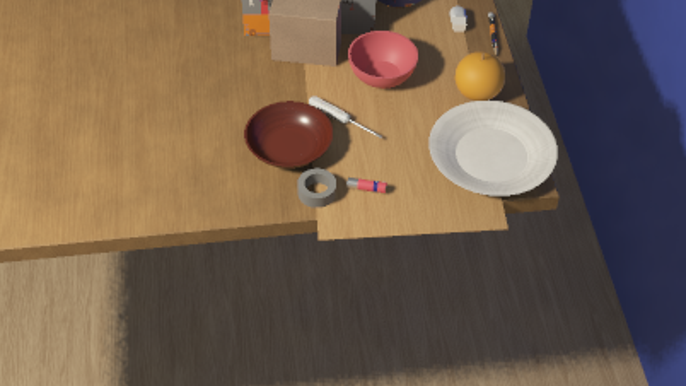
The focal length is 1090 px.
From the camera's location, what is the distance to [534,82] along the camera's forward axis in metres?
2.67

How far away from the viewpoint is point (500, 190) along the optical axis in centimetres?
138.3

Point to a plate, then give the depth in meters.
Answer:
(494, 147), 1.445 meters

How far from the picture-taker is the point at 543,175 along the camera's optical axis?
139.6cm

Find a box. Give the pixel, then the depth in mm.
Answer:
(306,28), 1498 mm

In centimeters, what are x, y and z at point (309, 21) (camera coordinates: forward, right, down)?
(148.7, -4.5, -23.4)

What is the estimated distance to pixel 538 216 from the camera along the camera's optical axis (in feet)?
7.88

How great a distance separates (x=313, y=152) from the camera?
56.45 inches

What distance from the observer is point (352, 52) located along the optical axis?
151.9 cm

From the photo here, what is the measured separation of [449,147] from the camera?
143.9 centimetres

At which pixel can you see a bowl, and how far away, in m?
(289, 134), 1.458 m

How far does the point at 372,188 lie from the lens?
1.39m

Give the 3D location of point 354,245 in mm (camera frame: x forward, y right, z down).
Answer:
(2348, 24, 112)
